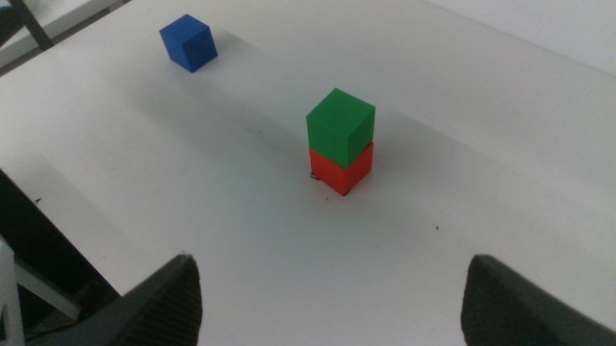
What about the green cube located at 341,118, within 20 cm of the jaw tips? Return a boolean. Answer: False
